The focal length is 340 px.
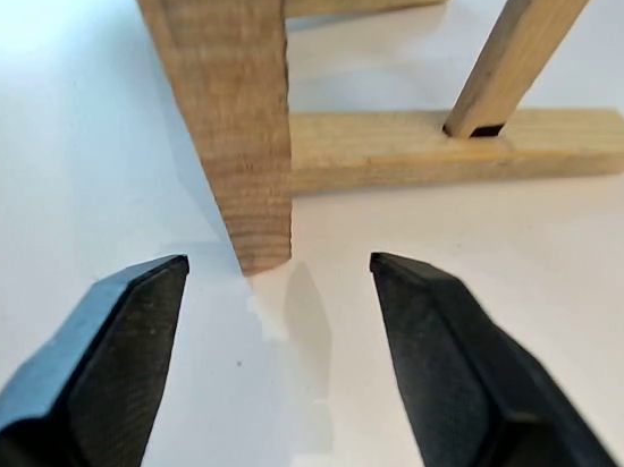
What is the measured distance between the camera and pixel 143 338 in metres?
0.071

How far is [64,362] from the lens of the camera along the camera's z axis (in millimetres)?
53

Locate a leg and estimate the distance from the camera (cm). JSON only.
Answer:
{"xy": [571, 144], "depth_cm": 17.9}

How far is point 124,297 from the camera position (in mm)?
66

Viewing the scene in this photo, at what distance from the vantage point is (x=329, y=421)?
12.0 cm

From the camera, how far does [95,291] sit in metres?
0.068

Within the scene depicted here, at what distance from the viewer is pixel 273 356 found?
0.425ft

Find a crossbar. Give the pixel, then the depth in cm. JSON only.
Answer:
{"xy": [531, 30], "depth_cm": 13.3}

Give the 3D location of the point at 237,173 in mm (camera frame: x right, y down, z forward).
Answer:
(-23, -18, 103)

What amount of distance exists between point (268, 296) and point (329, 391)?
4.4 cm

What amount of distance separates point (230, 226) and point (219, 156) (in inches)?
1.19

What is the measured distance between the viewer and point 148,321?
7.4cm

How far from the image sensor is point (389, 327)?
92 millimetres

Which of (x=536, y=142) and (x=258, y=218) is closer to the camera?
(x=258, y=218)

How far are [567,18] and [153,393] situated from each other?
181 millimetres

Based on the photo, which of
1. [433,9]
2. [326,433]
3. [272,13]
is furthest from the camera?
[433,9]

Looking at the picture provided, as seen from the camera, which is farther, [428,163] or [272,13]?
[428,163]

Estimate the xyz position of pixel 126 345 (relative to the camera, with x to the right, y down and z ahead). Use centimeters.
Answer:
(-3.6, 2.2, 6.4)

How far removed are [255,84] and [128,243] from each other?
0.336 ft
